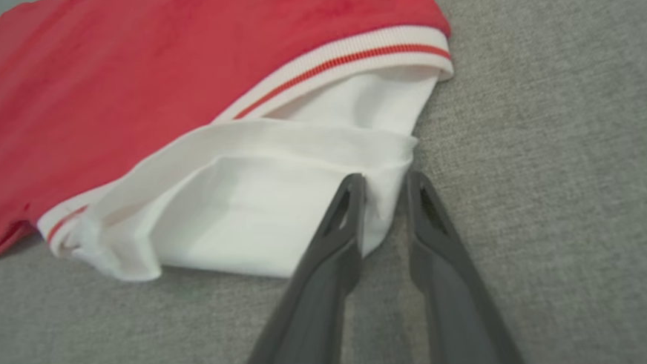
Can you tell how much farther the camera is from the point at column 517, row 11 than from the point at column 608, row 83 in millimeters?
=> 21 mm behind.
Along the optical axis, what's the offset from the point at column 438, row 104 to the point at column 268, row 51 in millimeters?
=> Looks like 23 mm.
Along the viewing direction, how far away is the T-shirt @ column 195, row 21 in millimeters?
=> It's 176 mm away.
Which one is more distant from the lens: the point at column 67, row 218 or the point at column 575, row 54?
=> That would be the point at column 67, row 218.
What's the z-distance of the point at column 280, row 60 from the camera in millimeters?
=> About 119 mm from the camera.
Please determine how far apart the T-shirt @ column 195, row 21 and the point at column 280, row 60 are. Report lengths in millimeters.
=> They're about 82 mm apart.
